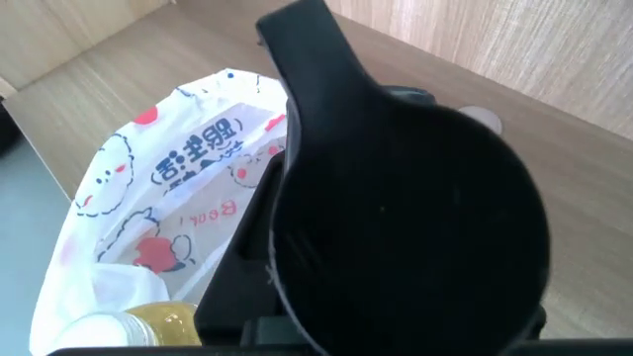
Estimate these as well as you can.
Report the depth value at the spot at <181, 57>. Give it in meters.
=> 0.518 meters
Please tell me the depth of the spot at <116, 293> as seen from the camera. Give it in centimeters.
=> 27.0 centimeters
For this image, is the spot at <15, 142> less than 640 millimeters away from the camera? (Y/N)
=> N
